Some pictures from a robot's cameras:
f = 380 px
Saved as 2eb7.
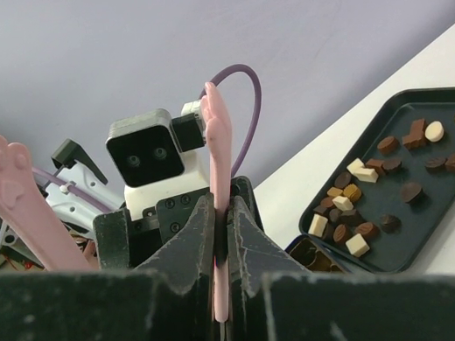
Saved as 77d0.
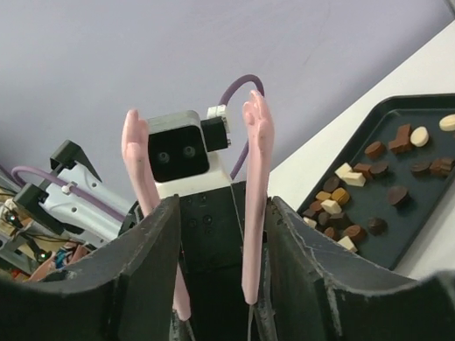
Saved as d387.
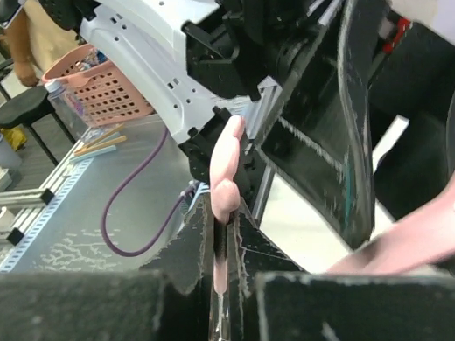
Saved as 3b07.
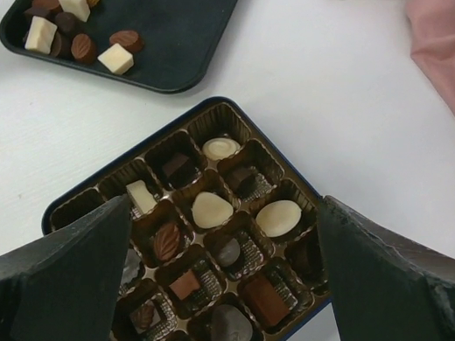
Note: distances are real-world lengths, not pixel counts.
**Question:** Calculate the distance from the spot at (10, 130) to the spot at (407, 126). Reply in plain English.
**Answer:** The Euclidean distance from the spot at (10, 130) to the spot at (407, 126) measures 0.394m.

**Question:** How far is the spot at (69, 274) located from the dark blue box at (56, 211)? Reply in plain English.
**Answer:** Going straight from the spot at (69, 274) to the dark blue box at (56, 211) covers 0.223m.

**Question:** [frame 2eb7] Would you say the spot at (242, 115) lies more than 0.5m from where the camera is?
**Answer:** yes

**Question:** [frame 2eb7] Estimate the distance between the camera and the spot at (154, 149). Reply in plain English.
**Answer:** The spot at (154, 149) has a depth from the camera of 0.242m.

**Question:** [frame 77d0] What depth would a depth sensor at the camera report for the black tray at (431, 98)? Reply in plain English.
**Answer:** Along the camera's viewing axis, the black tray at (431, 98) is 0.660m out.

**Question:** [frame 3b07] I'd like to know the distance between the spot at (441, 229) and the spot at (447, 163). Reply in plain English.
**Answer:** Between the spot at (441, 229) and the spot at (447, 163), the distance is 0.064m.

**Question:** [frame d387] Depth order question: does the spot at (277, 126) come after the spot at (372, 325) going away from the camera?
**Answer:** yes

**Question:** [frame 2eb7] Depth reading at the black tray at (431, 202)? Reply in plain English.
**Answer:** Seen from the camera, the black tray at (431, 202) lies at a depth of 0.541m.

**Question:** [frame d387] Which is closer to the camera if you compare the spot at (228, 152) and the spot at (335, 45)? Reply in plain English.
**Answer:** Measured from the camera, the closer of the spot at (228, 152) and the spot at (335, 45) is the spot at (228, 152).

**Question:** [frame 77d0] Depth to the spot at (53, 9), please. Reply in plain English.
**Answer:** The camera sees the spot at (53, 9) at a depth of 0.740m.

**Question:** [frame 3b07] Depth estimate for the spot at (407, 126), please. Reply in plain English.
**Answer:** Seen from the camera, the spot at (407, 126) lies at a depth of 0.363m.

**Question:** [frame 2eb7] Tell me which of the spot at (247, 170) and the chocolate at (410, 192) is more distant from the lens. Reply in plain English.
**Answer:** Depth comparison of the spot at (247, 170) and the chocolate at (410, 192): the farther is the spot at (247, 170).

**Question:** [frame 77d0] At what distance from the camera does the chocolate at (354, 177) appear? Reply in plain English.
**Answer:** The chocolate at (354, 177) sits 0.663m from the camera.

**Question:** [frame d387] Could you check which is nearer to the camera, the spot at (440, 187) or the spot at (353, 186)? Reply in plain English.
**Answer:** For the spot at (440, 187) versus the spot at (353, 186), closer to the camera is the spot at (353, 186).

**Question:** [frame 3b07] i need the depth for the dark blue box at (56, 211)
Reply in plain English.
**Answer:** From the lens, the dark blue box at (56, 211) is about 0.293m away.

